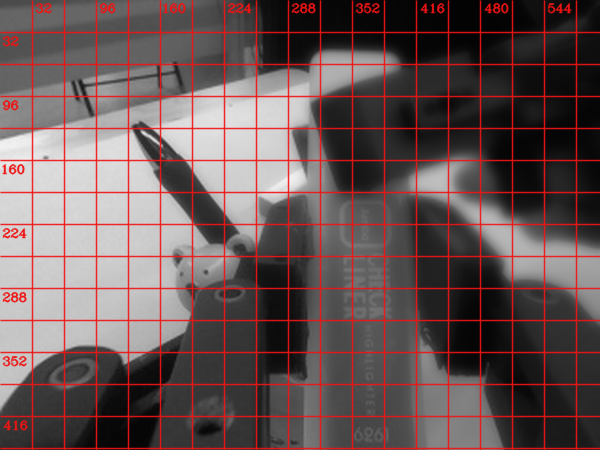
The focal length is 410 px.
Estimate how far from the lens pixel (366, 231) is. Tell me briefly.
3.5 inches.
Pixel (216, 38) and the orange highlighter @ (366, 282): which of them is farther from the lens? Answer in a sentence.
It would be pixel (216, 38).
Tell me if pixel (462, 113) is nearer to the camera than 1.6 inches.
No
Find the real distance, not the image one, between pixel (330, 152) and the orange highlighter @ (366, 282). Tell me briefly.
About 1.2 inches.
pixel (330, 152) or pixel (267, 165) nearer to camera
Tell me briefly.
Going with pixel (330, 152).
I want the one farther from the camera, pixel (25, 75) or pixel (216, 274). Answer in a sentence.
I'd go with pixel (25, 75).
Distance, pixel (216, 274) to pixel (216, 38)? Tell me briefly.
Around 70.6 inches.
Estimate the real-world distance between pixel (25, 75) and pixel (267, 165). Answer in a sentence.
I'd say 51.9 inches.
